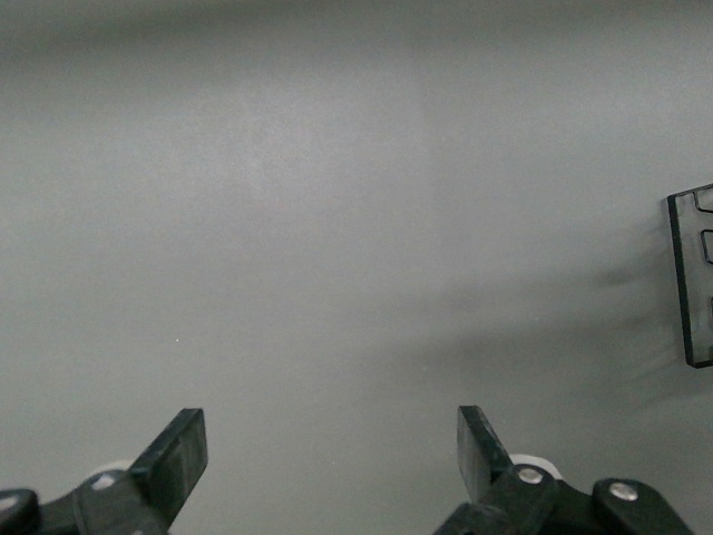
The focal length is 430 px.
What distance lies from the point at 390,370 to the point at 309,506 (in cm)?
23.3

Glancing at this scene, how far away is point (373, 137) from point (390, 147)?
0.078 feet

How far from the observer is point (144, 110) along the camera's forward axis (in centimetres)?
52.6

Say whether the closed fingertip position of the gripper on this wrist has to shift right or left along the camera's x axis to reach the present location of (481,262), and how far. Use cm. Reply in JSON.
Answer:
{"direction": "right", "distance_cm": 16.4}

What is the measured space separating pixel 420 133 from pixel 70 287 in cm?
49.3

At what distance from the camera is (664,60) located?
503 millimetres

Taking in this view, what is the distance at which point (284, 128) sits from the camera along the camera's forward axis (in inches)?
20.69

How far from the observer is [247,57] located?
0.514 metres

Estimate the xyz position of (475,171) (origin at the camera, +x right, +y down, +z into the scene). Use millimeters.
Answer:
(141, -124, 528)

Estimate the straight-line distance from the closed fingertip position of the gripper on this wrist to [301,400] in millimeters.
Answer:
437

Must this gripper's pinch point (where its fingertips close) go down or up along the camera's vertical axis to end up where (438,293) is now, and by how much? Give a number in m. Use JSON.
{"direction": "up", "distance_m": 0.035}

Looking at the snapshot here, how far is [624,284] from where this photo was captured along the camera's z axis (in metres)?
0.546

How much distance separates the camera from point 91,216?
54.8cm

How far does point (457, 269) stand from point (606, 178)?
8.34 inches

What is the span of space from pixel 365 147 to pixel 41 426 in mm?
585

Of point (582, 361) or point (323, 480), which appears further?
point (323, 480)

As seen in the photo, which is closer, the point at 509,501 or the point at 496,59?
the point at 509,501

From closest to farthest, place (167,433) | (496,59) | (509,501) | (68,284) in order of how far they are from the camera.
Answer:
1. (509,501)
2. (167,433)
3. (496,59)
4. (68,284)

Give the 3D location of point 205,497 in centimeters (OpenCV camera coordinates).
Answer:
(-21.9, 32.0, 60.8)

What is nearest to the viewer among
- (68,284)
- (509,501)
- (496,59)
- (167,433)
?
(509,501)

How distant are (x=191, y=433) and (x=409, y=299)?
0.433 metres

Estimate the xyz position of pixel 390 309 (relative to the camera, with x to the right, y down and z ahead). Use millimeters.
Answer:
(39, 48, 558)

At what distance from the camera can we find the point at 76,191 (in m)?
0.543

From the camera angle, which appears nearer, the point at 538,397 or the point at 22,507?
the point at 22,507

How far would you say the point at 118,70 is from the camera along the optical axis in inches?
20.44

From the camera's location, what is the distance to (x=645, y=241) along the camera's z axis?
0.536 meters

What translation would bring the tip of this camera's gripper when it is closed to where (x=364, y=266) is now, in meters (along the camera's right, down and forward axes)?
(0.017, -0.069, 0.386)
